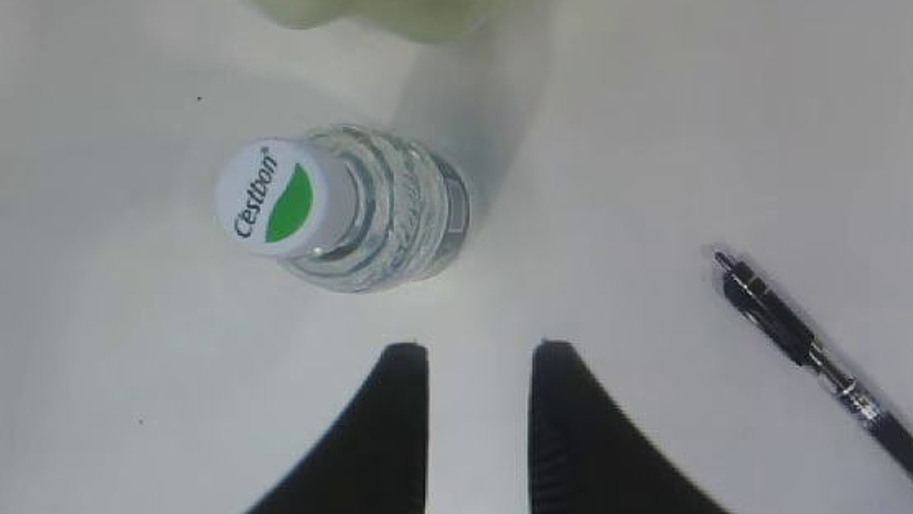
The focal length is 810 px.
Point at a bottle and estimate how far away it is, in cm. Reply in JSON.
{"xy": [353, 206], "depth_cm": 22.5}
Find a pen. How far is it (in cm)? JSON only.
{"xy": [749, 294], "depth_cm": 34.9}
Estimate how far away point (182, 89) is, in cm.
40.8
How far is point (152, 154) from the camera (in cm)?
40.9
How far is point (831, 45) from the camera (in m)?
0.355
